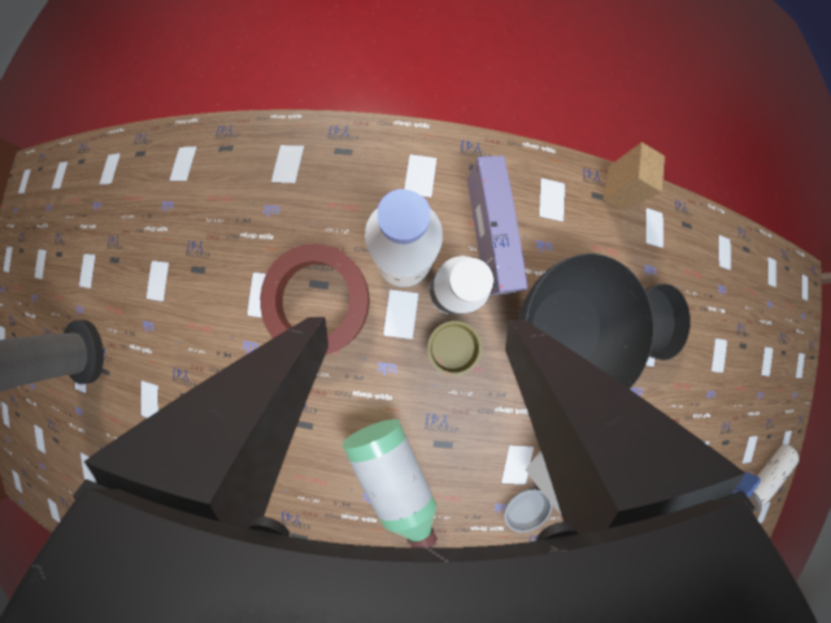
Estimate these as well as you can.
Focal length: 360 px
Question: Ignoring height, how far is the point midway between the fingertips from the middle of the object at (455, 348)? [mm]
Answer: 52 mm.

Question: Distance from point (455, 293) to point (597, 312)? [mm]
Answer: 208 mm.

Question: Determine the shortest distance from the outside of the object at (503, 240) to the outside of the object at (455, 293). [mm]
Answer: 12 mm.

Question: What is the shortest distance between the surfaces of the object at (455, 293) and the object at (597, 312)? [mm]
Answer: 40 mm.

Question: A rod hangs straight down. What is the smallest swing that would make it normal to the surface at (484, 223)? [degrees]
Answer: 88°.

